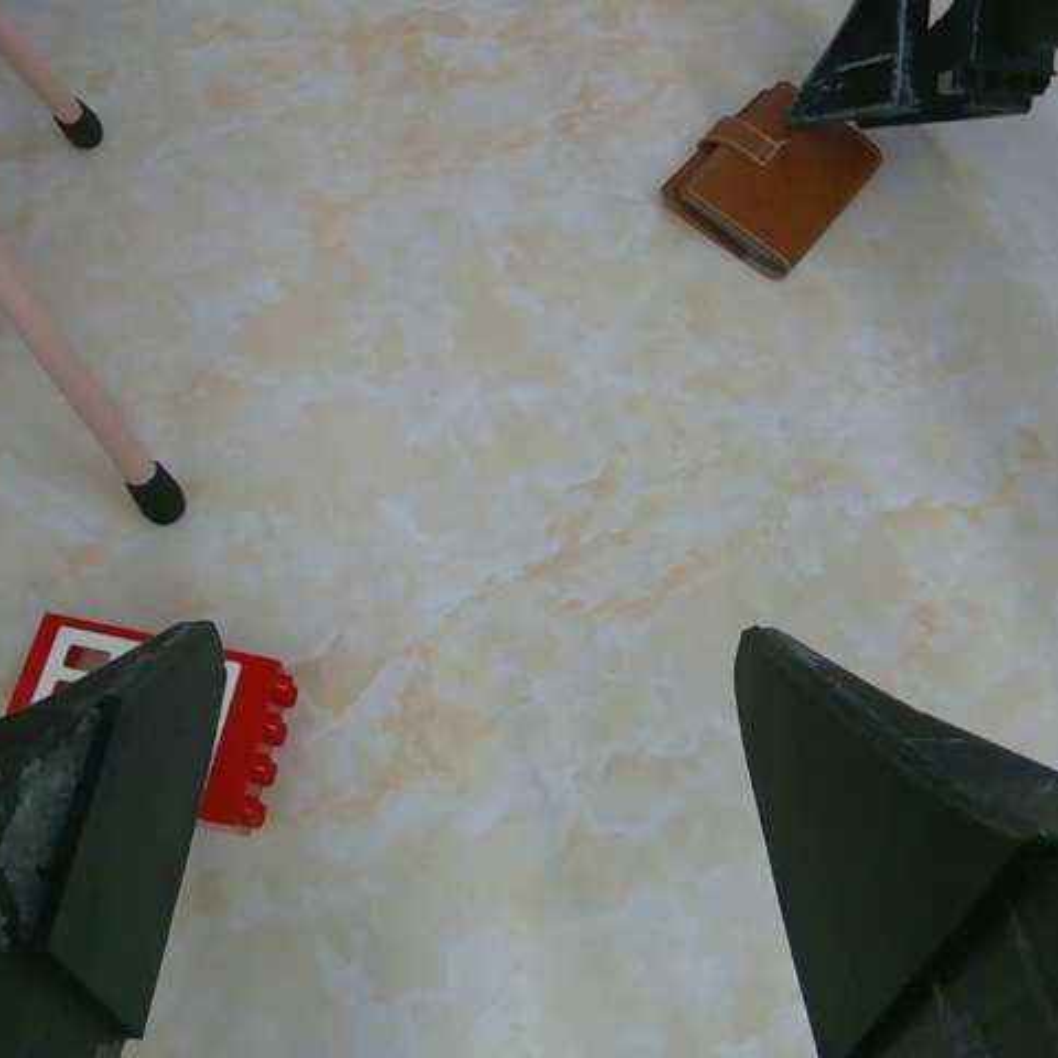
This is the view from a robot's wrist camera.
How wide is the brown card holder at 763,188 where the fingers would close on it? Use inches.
I'd estimate 3.2 in.

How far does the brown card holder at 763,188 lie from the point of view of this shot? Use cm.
Close to 49.5 cm.

